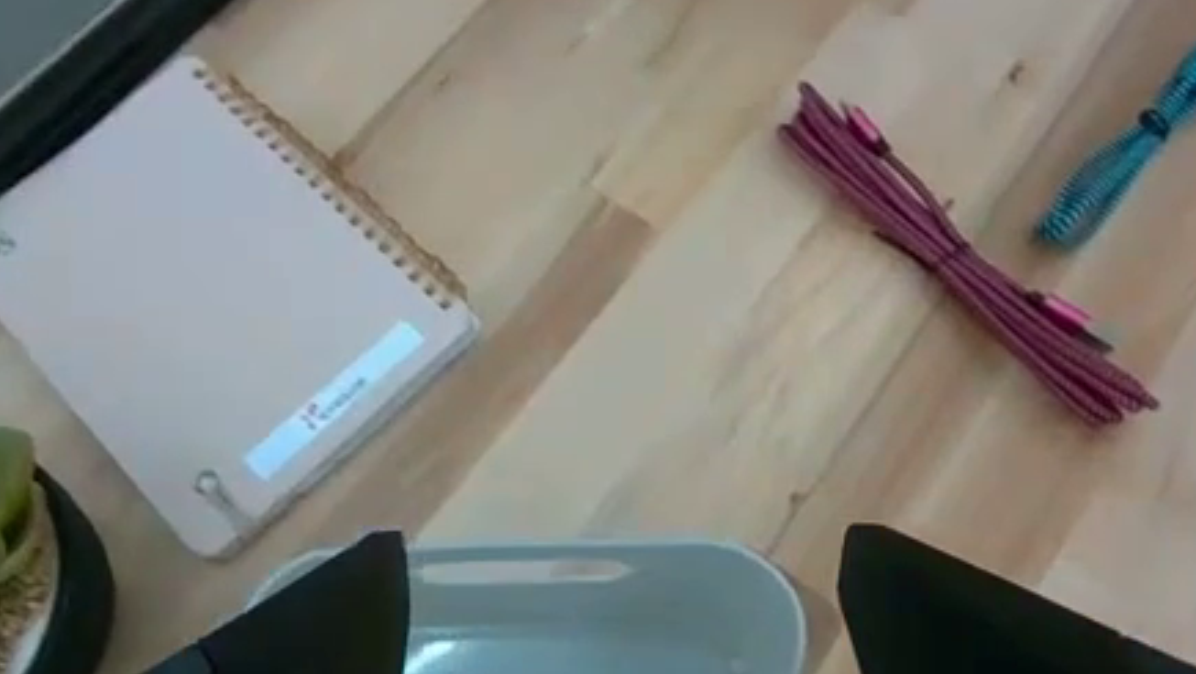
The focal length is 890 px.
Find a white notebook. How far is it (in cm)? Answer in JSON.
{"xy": [232, 312], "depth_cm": 33.9}
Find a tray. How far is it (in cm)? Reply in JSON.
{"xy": [603, 656], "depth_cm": 29.2}
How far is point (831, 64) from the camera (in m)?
0.381
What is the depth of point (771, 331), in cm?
33.7
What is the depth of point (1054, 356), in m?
0.315
